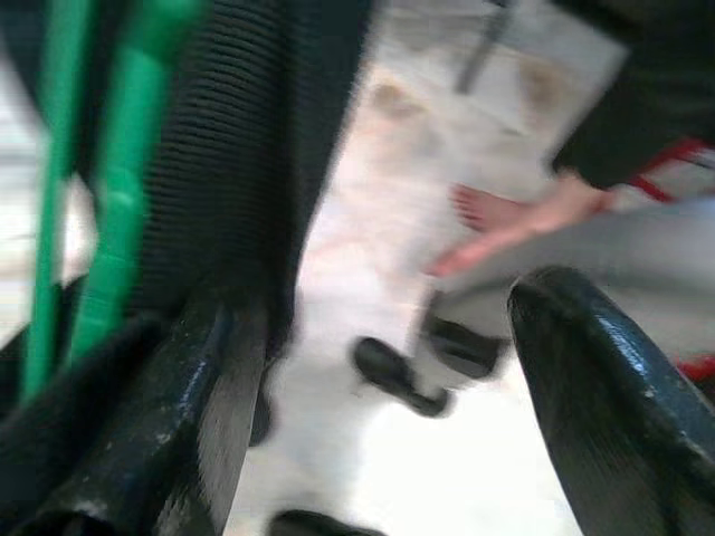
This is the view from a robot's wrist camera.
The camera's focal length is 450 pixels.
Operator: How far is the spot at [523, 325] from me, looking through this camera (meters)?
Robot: 0.093 m.
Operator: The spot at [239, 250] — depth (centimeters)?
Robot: 9.1 cm.
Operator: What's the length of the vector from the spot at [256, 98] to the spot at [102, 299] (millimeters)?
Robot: 46 mm.
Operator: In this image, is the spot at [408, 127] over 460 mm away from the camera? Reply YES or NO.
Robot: YES.
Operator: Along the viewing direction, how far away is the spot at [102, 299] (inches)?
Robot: 3.2 in.
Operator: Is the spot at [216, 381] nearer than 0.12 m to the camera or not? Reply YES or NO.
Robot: YES.
